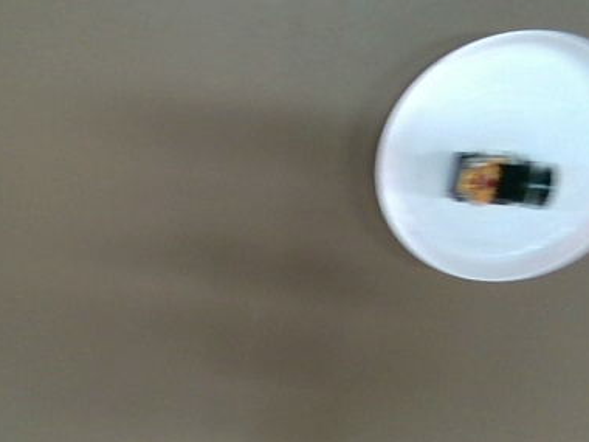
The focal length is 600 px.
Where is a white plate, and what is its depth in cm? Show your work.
Location: (543, 96)
Opposite edges: (514, 31), (514, 278)
Size in pixels = 278 − 31 = 247 px
Actual size ≈ 18.3 cm
Depth = focal length × actual size / size in pixels = 600 × 18.3 / 247 = 44.5 cm
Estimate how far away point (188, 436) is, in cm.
58.5
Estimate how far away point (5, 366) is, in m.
0.58
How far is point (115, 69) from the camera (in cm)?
46.4
